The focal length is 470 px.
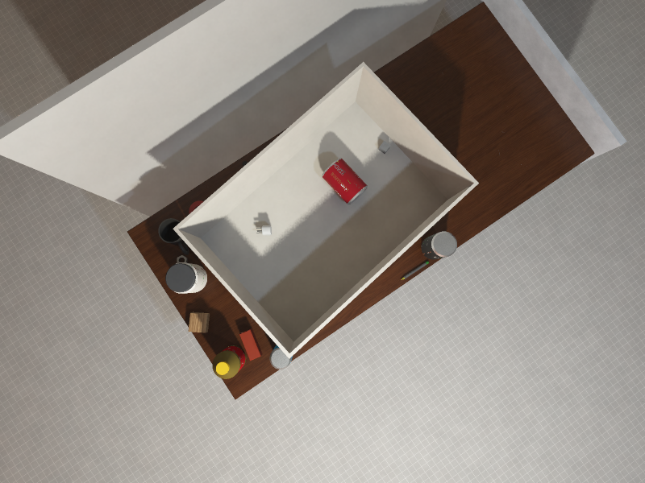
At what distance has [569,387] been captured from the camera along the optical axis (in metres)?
1.911

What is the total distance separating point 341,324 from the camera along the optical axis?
1.281 m

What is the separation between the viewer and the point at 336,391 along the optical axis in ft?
6.214

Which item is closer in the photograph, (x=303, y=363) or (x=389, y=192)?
(x=389, y=192)

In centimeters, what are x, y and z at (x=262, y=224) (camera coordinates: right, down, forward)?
(-16.7, -4.6, 130.0)

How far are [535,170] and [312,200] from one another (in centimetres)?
64.1

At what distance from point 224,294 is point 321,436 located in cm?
91.1

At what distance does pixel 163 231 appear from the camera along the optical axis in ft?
4.076

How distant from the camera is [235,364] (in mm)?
1147

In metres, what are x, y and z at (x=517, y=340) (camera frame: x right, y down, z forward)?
(0.801, 0.410, 1.925)

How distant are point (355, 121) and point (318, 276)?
0.452 metres

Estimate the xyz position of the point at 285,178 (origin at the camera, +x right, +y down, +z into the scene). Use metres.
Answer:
(-0.103, -0.178, 1.313)

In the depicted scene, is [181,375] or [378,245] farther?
[181,375]

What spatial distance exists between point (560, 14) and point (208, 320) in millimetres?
1988

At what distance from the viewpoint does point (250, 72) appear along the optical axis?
1.193 meters

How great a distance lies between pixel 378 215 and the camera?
1.308 metres

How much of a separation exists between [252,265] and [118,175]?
1.428ft

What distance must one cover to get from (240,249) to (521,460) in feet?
4.798

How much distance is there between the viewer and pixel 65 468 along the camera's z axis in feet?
6.068

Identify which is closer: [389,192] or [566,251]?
[389,192]

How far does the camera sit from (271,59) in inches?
47.21
